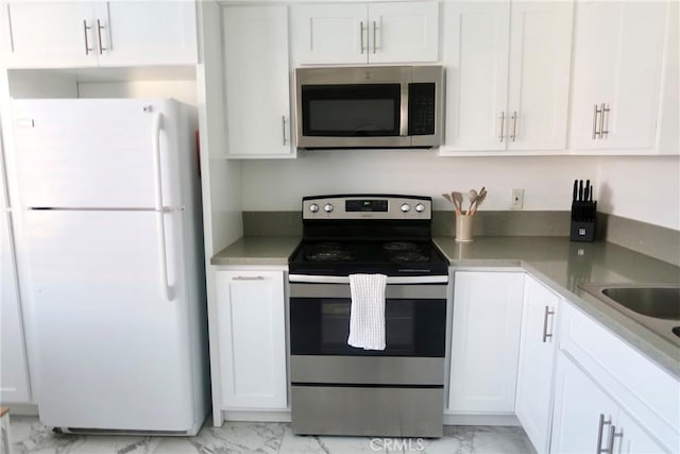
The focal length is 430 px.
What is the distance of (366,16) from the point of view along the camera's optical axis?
2.16m

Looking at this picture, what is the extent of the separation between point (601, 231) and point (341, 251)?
151cm

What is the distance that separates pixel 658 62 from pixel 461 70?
833 millimetres

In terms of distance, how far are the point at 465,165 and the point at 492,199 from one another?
0.26 metres

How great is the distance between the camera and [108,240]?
1.89m

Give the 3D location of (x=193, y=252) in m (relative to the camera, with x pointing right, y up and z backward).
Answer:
(-0.72, -0.13, -2.08)

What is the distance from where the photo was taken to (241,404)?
2.18 m

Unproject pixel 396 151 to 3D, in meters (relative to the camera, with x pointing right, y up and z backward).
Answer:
(0.34, 0.45, -2.55)

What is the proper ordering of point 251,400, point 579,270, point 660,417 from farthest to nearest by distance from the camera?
1. point 251,400
2. point 579,270
3. point 660,417

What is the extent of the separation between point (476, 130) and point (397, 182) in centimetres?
55

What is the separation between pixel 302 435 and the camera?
214 cm

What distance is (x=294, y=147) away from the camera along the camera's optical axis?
7.50ft

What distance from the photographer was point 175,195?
1895 mm

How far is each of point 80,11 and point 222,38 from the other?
641 millimetres

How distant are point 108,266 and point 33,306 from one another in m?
0.43

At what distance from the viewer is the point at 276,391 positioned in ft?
7.06

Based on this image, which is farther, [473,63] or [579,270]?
[473,63]

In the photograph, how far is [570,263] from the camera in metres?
1.93

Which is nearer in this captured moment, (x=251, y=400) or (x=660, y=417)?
(x=660, y=417)

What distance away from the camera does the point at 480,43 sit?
2.16m

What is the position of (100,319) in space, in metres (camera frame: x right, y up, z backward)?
(-1.11, -0.43, -1.96)

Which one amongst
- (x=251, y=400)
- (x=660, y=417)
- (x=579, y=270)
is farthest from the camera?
(x=251, y=400)
